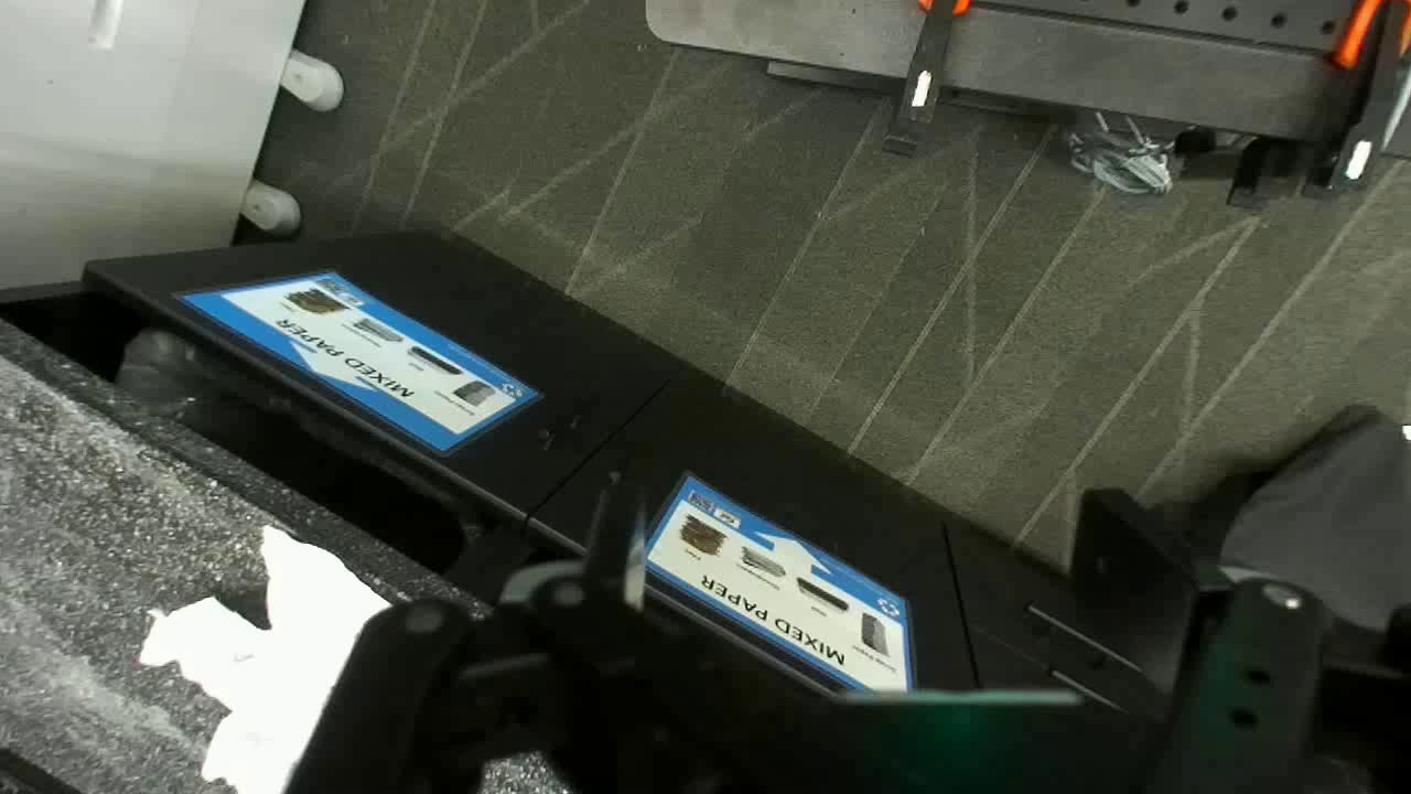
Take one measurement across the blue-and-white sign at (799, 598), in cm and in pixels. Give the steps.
Actual span ≈ 27.8 cm
Edges: (661, 519), (911, 663)
Span in pixels = sqrt((911 - 661)^2 + (663 - 519)^2) = 289 px
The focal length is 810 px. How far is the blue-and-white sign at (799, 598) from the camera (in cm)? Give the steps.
Distance from the camera = focal length * actual span / span in pixels = 810 * 27.8 / 289 = 77.9 cm
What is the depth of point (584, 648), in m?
0.103
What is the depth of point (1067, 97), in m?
0.545
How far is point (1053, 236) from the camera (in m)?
1.193
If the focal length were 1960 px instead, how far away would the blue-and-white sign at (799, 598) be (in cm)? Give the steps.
Distance from the camera = focal length * actual span / span in pixels = 1960 * 27.8 / 289 = 188.5 cm
